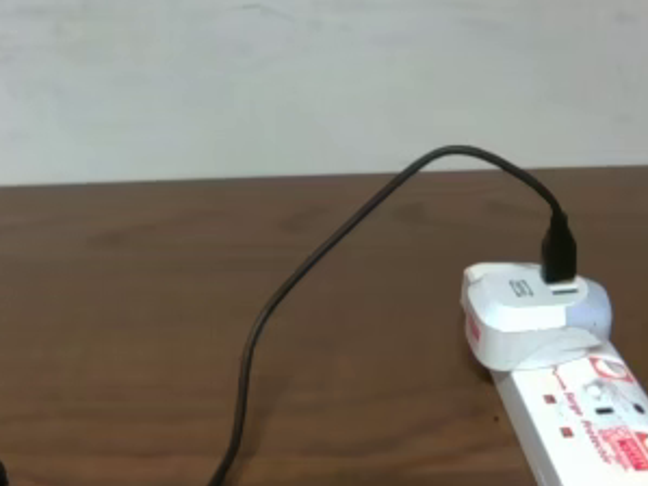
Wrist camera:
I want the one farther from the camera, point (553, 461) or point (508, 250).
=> point (508, 250)
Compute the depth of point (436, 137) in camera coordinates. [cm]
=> 61.9
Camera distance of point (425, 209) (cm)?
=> 56.8
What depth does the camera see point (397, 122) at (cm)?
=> 61.1
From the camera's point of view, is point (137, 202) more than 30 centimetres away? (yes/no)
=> yes
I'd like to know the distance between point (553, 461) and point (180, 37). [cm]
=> 43.0
